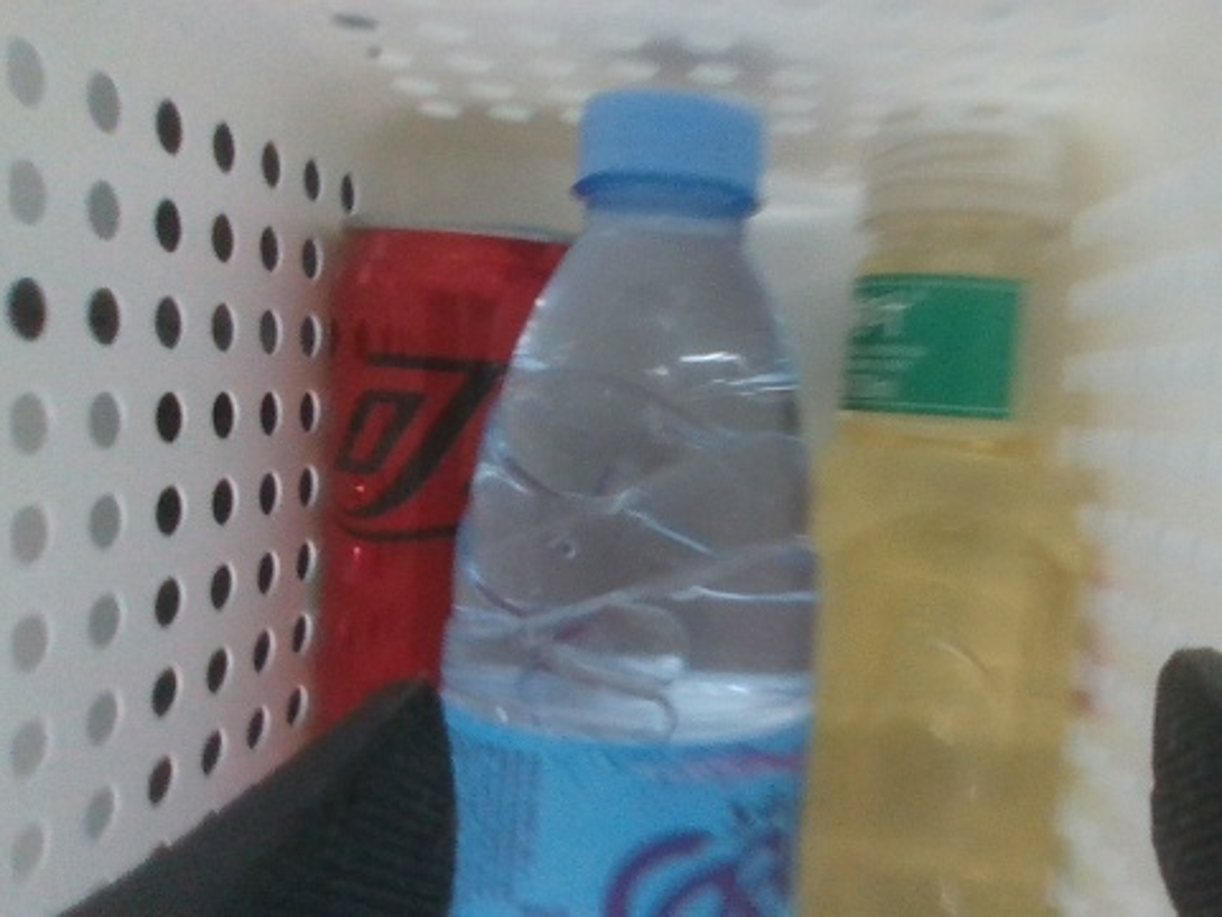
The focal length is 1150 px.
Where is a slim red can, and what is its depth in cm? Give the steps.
Pixel: (398, 459)
Endpoints: (316, 709), (461, 232)
Size in pixels = sqrt((461 - 316)^2 + (709 - 232)^2) = 499 px
Actual size: about 10.8 cm
Depth = focal length * actual size / size in pixels = 1150 * 10.8 / 499 = 24.9 cm
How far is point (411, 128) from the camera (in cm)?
25.4
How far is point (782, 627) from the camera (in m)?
0.205
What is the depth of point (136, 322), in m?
0.180
